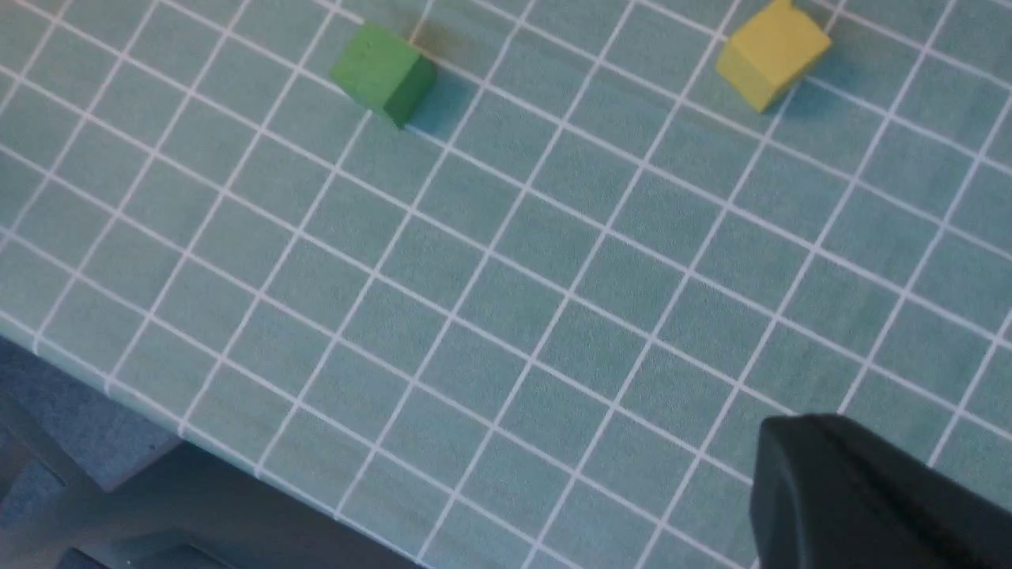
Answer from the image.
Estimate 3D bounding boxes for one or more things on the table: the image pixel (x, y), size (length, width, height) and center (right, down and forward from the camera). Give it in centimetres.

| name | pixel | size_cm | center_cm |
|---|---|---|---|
| green cube | [379, 69] | [4.0, 3.9, 3.4] | [-6.2, -10.7, 38.2] |

